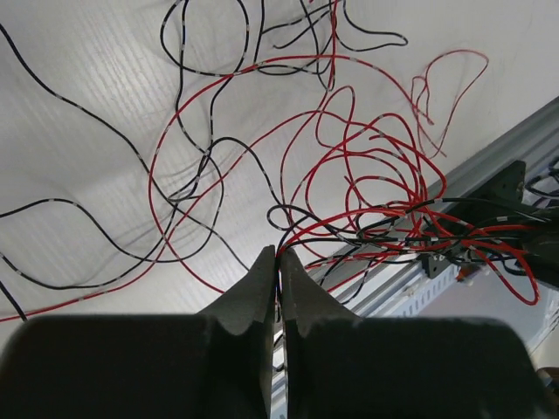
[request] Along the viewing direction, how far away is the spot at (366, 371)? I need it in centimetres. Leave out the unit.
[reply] 2.9
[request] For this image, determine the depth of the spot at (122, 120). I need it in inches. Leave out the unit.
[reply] 7.6
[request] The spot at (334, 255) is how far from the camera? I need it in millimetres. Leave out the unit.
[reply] 320
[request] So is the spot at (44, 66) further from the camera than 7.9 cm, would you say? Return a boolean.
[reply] true
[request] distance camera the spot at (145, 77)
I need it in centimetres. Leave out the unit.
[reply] 19.0
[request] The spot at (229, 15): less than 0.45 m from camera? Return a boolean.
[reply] true
